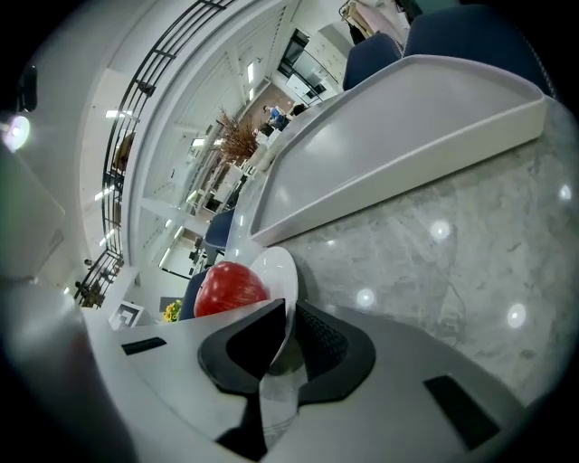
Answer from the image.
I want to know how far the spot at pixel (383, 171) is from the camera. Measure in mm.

It's 73 mm away.

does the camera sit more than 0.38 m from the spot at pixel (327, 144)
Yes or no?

no

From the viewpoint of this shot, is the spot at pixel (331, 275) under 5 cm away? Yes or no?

no

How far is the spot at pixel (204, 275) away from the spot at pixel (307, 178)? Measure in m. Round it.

~0.52 m

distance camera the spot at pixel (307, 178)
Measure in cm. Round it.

Around 20 cm.

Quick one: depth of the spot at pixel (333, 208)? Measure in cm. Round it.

I'd estimate 11 cm.

